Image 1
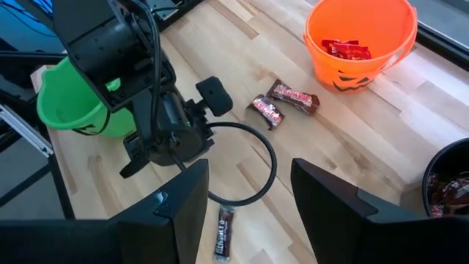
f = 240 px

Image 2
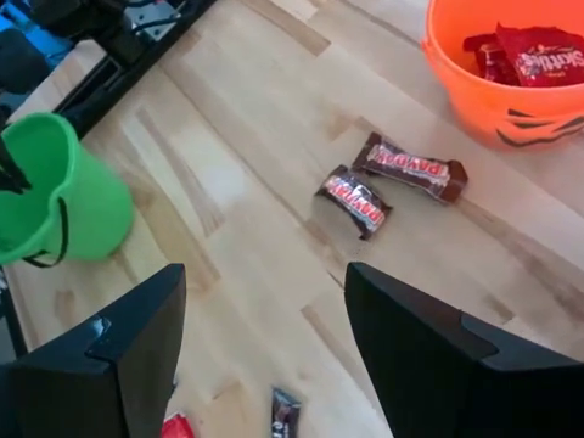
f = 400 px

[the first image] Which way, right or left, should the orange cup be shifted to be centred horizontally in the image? left
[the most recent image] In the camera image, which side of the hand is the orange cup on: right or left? right
